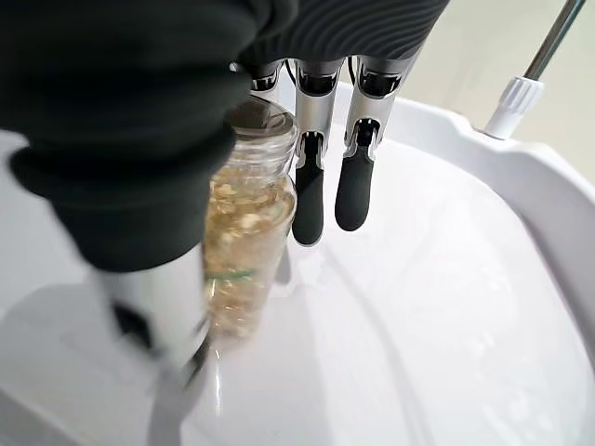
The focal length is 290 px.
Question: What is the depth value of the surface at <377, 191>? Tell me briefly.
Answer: The camera is separated from the surface at <377, 191> by 254 mm.

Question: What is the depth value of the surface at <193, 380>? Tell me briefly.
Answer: The camera is separated from the surface at <193, 380> by 104 mm.

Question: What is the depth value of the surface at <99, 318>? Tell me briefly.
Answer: The camera is separated from the surface at <99, 318> by 115 mm.

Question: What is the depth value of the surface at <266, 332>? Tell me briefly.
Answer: The camera is separated from the surface at <266, 332> by 127 mm.

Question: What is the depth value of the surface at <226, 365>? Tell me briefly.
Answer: The camera is separated from the surface at <226, 365> by 111 mm.

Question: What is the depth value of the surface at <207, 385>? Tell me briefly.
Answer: The camera is separated from the surface at <207, 385> by 104 mm.

